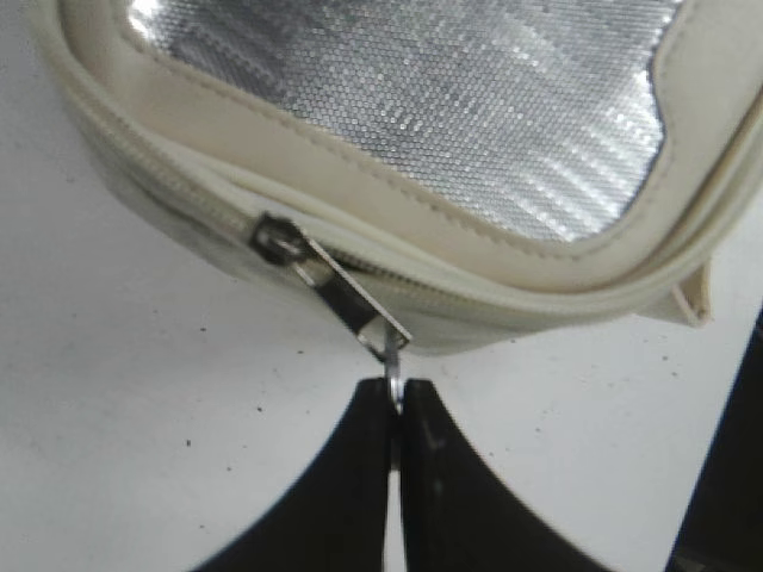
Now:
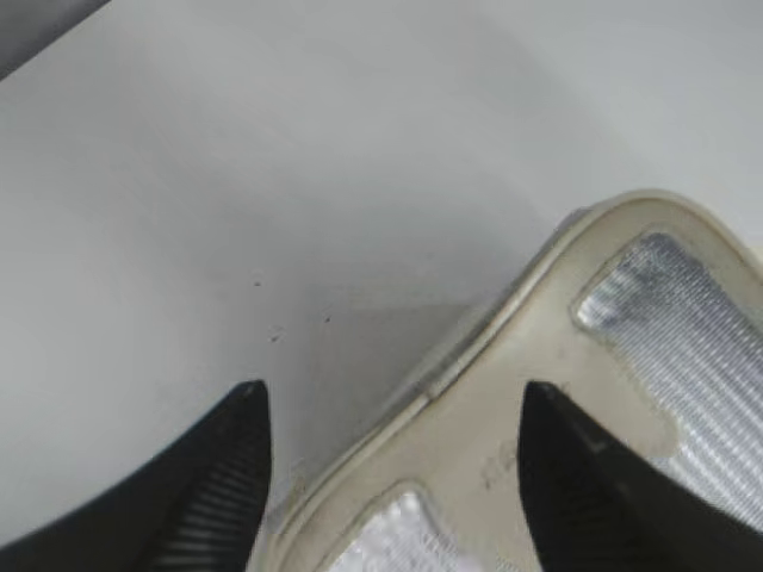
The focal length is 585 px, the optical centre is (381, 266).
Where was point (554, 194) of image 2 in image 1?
out of view
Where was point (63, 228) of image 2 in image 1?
out of view
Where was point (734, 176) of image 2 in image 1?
out of view
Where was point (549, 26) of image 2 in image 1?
out of view
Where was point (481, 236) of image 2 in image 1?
out of view
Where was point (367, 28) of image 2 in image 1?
out of view
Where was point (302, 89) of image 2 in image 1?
out of view
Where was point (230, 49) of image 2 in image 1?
out of view
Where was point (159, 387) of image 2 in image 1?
out of view
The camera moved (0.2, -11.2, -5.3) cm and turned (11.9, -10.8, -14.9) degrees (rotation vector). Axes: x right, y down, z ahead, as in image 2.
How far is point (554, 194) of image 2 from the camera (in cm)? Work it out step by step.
In image 1: out of view, so can't triangulate
Depth ≈ 35.3 cm
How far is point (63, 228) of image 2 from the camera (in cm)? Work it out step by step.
In image 1: out of view, so can't triangulate
Depth ≈ 33.1 cm
